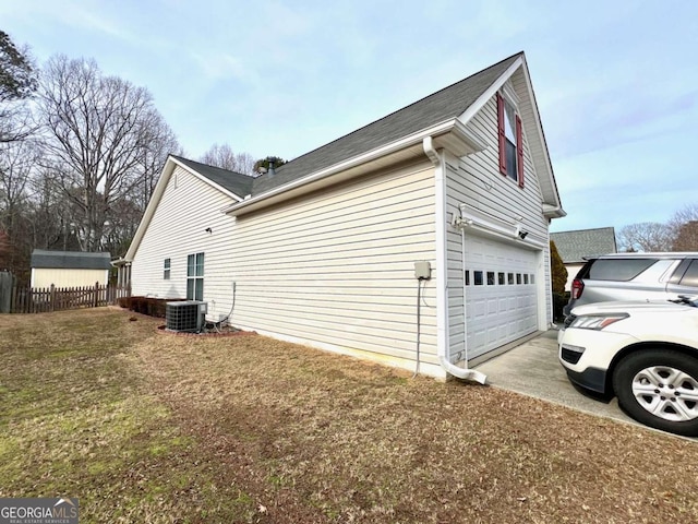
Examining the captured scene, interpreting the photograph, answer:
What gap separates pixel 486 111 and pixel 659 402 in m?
5.07

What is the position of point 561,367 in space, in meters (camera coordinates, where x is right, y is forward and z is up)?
(3.33, 4.80, -1.65)

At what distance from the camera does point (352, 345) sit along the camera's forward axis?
5398mm

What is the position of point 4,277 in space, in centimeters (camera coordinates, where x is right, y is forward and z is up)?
(-1483, 1317, -68)

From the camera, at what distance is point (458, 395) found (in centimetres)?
371

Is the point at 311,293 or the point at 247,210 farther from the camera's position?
the point at 247,210

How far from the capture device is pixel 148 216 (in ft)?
46.8

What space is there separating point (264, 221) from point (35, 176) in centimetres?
2510

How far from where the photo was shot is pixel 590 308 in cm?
353

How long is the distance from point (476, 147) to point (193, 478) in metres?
5.02

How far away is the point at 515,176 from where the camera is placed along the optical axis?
23.2 ft

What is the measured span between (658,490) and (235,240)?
8.73 meters

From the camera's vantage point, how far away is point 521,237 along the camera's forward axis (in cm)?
686

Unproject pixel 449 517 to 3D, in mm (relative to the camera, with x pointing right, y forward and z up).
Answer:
(606, 1837, -1537)

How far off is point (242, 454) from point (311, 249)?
14.0ft

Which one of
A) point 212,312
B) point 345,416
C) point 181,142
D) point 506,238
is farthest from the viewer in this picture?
point 181,142

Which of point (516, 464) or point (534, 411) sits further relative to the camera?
point (534, 411)

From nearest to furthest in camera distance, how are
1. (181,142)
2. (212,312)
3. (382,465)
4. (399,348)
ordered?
1. (382,465)
2. (399,348)
3. (212,312)
4. (181,142)

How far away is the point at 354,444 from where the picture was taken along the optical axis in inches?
104

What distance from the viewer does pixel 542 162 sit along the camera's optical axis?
8.12 m

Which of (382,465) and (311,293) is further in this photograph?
(311,293)

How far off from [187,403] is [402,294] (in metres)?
3.15

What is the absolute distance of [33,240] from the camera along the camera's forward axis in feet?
80.1
